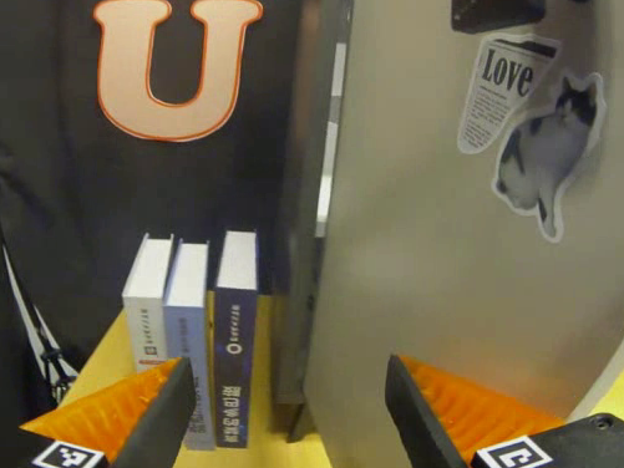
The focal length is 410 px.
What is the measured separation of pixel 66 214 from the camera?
27.09 inches

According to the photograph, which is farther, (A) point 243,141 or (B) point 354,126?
(A) point 243,141

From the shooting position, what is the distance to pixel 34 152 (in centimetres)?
61.3

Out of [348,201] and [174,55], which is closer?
[348,201]

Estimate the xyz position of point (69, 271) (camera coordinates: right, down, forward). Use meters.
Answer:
(-0.511, 0.112, 0.734)

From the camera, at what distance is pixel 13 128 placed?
0.57 m

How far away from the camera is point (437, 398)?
0.375 ft

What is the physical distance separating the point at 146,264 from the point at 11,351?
64.9 centimetres

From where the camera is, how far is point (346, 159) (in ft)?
0.85

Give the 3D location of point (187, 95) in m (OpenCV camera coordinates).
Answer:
(-0.215, -0.266, 0.620)

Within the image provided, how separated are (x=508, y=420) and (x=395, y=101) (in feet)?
0.55

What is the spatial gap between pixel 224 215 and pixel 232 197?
4.4cm

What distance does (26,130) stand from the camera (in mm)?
589

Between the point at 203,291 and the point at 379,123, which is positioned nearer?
the point at 379,123

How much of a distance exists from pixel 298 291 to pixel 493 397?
0.735 ft

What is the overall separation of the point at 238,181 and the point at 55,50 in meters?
0.46

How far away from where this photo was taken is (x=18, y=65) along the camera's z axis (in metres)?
0.53

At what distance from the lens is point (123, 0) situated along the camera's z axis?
0.53m

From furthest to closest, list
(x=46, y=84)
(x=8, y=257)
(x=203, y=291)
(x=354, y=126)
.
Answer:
(x=8, y=257) → (x=46, y=84) → (x=203, y=291) → (x=354, y=126)

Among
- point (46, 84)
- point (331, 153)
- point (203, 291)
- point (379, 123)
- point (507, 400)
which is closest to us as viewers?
point (507, 400)

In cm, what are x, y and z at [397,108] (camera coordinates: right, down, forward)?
(4.4, -6.9, 18.5)

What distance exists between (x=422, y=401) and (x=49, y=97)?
2.577ft

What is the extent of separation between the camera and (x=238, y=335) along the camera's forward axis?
1.096ft
